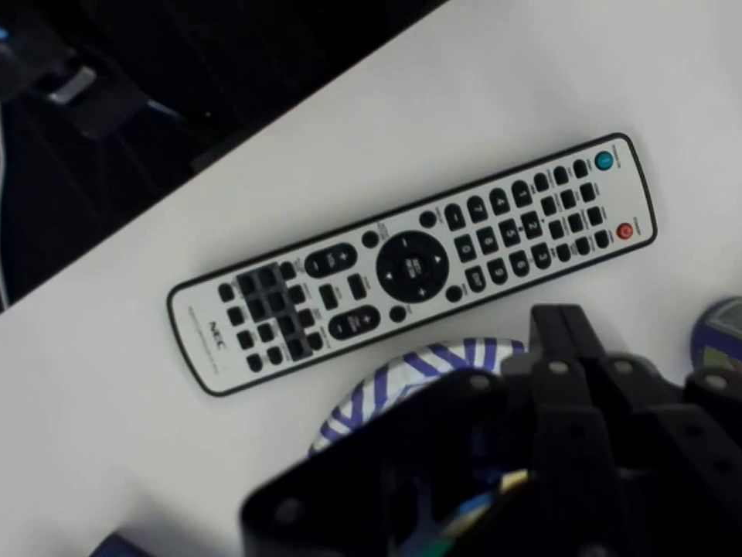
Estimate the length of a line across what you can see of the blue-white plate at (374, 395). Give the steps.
Physical span ≈ 8.0 cm
Edge pixels: (327, 417), (509, 339)
Apparent span = sqrt((509 - 327)^2 + (417 - 339)^2) = 198 px
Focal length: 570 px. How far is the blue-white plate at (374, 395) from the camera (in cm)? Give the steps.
Depth = focal length * physical span / apparent span = 570 * 8.0 / 198 = 23.0 cm
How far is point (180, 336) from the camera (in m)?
0.231
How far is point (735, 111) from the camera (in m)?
0.257
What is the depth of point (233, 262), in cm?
24.6
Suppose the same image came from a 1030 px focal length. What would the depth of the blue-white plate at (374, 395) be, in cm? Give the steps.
Depth = focal length * physical span / apparent span = 1030 * 8.0 / 198 = 41.6 cm
